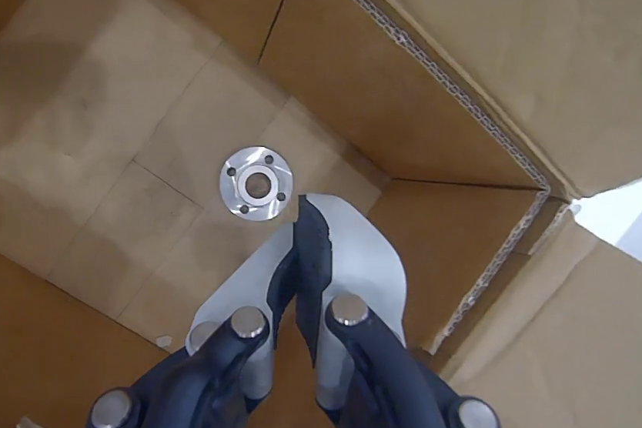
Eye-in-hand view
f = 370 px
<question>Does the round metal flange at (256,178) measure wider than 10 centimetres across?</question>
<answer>No</answer>
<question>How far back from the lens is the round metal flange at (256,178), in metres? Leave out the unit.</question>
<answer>0.281</answer>
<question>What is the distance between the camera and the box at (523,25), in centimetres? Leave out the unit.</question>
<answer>11.7</answer>
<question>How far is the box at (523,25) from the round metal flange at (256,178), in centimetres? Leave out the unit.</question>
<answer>19.9</answer>
